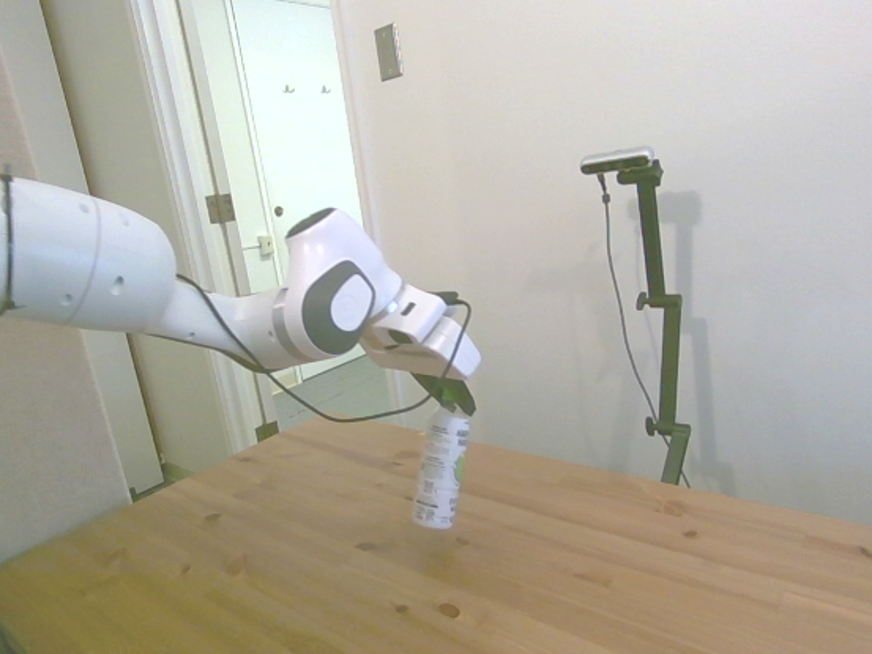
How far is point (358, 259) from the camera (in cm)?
71.4
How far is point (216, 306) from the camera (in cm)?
69.1
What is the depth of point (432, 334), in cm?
73.7
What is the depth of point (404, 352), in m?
0.81
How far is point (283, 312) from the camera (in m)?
0.67
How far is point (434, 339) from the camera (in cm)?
73.3
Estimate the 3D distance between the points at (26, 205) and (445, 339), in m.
0.44
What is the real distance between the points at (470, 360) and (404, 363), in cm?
11.7
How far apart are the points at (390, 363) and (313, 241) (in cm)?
24.1
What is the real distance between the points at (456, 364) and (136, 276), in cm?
37.4
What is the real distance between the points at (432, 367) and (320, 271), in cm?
20.2
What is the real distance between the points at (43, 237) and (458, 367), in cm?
44.7
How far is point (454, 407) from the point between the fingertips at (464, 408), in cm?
1.5
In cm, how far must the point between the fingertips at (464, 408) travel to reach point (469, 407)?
2.4
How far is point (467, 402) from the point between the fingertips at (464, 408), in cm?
3.0
